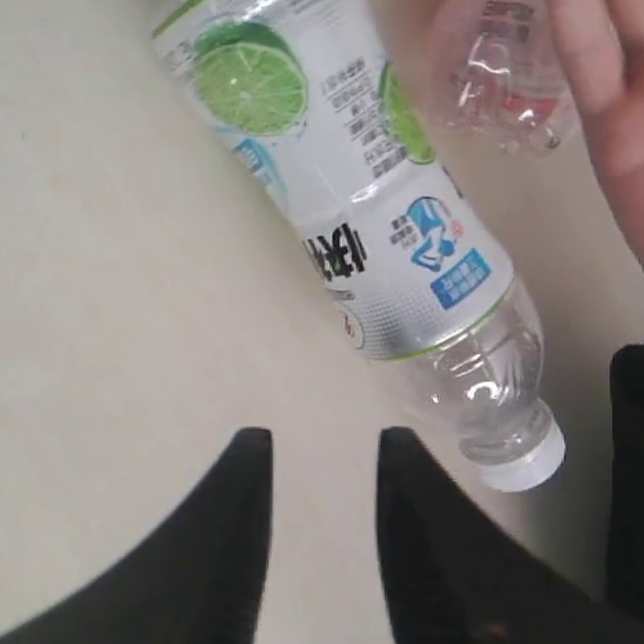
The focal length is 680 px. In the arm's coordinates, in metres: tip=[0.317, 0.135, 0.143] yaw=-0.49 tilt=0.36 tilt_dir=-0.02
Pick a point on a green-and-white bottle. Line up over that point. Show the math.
Green-and-white bottle: at (353, 218)
Where the gripper would land: (188, 295)
Error right in the image ~ 0.046 m
Error up in the image ~ 0.036 m
Image right, in the arm's axes = (cos(yaw), sin(yaw)) = (cos(-0.49), sin(-0.49)) = (0.882, -0.471)
Image up, in the arm's axes = (-sin(yaw), cos(yaw)) = (0.471, 0.882)
Move = error right * image right + error up * image up = 0.046 * (0.882, -0.471) + 0.036 * (0.471, 0.882) = (0.058, 0.010) m
New position = tip + move = (0.317, 0.135) + (0.058, 0.010) = (0.375, 0.145) m
Length of the move = sqrt(0.058**2 + 0.010**2) = 0.059 m
Lined up already (within 0.02 m)? 0.059 >= 0.02, so no
